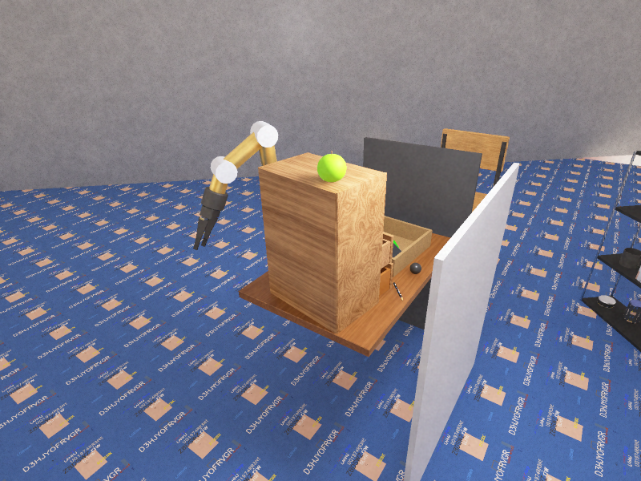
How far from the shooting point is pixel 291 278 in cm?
124.3

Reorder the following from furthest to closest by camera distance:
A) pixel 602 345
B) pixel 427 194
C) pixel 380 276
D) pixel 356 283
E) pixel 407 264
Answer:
pixel 602 345, pixel 427 194, pixel 407 264, pixel 380 276, pixel 356 283

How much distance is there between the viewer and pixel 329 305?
1148mm

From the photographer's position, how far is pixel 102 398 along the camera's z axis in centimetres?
177.6

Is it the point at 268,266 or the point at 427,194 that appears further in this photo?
the point at 427,194

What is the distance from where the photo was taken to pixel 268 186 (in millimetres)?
1153

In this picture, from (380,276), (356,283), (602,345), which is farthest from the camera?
(602,345)

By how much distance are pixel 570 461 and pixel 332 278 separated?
4.018 ft

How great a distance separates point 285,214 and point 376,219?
0.263 metres

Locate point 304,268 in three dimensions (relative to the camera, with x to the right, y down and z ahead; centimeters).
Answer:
(-4.7, 8.3, 117.0)

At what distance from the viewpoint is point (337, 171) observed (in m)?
0.995

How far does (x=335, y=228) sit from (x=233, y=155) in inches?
16.36

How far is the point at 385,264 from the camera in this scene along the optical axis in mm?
1286

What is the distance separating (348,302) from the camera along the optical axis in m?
1.168

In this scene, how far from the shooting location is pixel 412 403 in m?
1.716

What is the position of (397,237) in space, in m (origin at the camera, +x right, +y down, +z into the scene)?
(0.333, -0.012, 1.703)

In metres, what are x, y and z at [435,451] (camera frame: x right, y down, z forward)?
(0.447, 0.821, 1.520)

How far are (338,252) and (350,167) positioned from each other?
262mm

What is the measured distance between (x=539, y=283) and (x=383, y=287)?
166.5 centimetres

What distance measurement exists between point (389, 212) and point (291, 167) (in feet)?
3.012

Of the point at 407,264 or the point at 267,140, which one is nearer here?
the point at 267,140

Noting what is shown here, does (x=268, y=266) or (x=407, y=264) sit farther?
(x=407, y=264)

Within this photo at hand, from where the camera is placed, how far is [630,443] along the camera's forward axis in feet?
5.028
